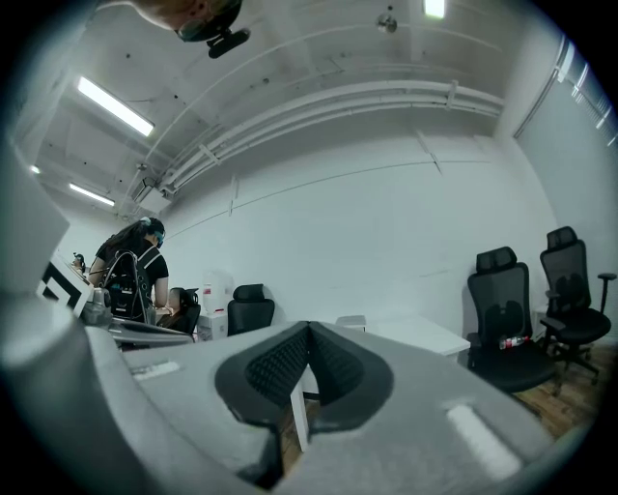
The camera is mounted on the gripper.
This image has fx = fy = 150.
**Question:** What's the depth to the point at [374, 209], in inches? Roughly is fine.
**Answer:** Approximately 48 in

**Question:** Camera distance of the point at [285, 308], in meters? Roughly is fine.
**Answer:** Approximately 1.26 m

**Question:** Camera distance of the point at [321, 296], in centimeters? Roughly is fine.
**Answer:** Approximately 120 cm

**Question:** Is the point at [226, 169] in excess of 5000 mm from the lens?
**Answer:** No

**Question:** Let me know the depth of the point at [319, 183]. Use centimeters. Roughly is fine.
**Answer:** Approximately 146 cm

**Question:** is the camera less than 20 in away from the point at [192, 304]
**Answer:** No

